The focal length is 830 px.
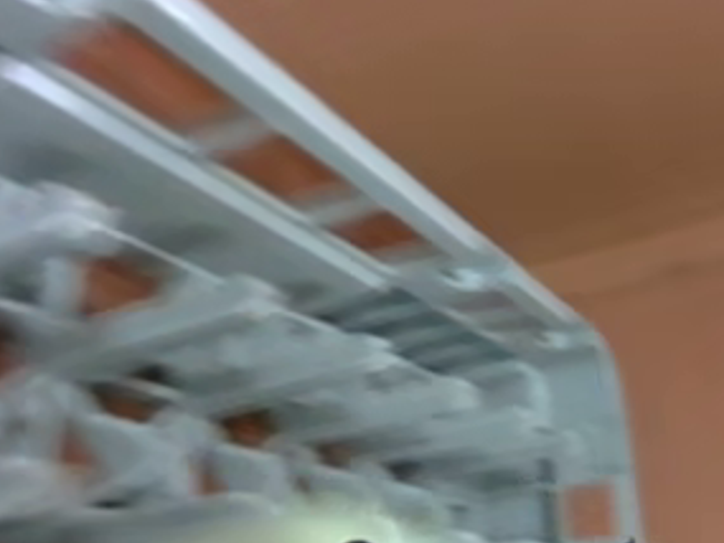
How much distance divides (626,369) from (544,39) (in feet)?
0.806

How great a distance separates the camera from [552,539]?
0.414 metres

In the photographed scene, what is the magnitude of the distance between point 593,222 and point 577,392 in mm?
132

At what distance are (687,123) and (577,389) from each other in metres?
0.157

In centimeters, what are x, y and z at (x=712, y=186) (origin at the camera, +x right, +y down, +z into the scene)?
(21.8, -5.3, 48.5)

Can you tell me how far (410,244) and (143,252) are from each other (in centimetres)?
9.7

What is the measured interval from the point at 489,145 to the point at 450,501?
188mm

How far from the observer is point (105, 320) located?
26.9 cm

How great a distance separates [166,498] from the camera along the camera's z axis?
0.280 meters

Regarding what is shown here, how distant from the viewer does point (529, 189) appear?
0.481m

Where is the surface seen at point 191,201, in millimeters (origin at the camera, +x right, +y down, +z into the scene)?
(-51, -22, 271)

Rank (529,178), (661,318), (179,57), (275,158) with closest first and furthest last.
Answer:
1. (179,57)
2. (275,158)
3. (529,178)
4. (661,318)

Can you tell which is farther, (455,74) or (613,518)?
(613,518)

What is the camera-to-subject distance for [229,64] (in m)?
0.227

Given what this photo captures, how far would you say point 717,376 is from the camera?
479 mm

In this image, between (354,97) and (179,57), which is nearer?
(179,57)

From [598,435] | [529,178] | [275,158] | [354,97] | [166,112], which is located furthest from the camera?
[529,178]

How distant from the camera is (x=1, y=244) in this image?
0.629 ft

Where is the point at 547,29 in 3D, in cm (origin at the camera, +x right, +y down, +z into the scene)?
(8.1, -10.6, 35.3)

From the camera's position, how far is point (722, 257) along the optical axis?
50.1cm

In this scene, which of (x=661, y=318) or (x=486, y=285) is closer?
(x=486, y=285)

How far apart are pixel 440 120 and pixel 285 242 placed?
151 millimetres

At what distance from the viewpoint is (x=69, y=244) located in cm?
18.7
